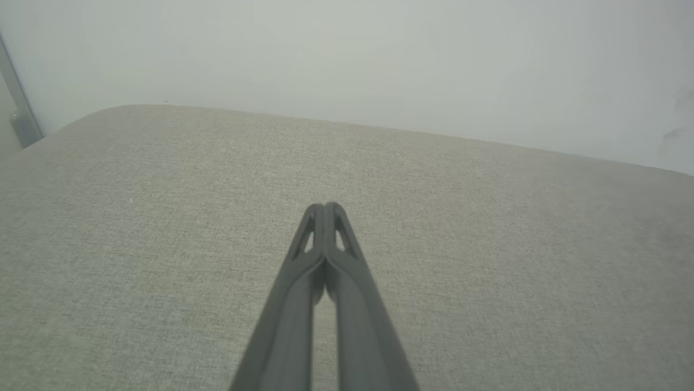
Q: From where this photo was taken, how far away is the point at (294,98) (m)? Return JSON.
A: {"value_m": 0.622}
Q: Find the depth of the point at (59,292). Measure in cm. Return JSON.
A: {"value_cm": 18.5}
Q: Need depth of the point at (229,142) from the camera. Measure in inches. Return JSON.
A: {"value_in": 14.3}
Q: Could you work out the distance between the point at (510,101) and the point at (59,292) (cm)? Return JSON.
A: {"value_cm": 73.5}
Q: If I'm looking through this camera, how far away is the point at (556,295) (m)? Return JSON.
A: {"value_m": 0.239}
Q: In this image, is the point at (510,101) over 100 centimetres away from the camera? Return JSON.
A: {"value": false}
